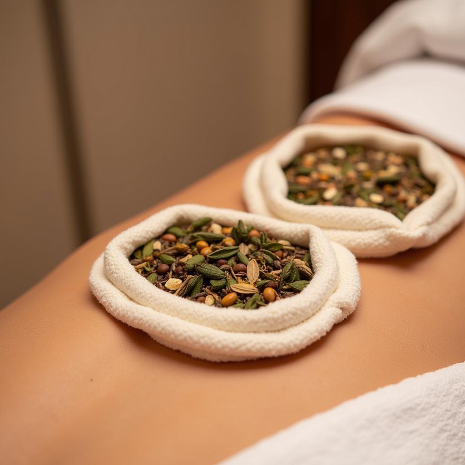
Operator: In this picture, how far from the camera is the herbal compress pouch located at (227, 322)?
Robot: 0.338 m
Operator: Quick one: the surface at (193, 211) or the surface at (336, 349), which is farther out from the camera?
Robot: the surface at (193, 211)
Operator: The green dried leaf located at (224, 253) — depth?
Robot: 0.382 m
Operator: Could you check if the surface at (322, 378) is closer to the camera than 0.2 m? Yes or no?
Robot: no
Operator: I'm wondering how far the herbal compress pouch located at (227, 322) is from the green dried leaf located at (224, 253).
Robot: 0.054 m
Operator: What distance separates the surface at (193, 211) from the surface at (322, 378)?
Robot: 0.128 m
